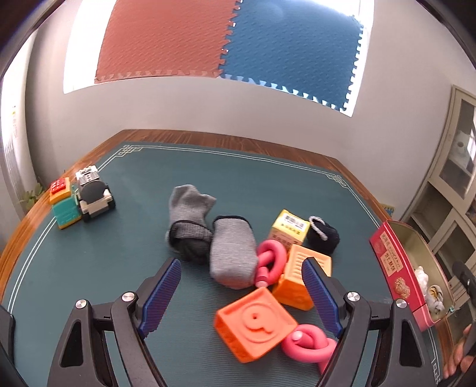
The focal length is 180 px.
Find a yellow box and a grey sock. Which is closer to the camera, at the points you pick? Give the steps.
Yellow box: pixel (290, 229), depth ≈ 23.3 cm
Grey sock: pixel (233, 260), depth ≈ 17.8 cm
Compare the depths: 17.8 < 23.3
Closer: grey sock
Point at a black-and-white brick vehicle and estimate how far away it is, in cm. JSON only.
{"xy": [95, 198], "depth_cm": 22.0}
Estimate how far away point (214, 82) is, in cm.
56.2
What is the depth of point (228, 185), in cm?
38.8
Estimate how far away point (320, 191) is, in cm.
45.4
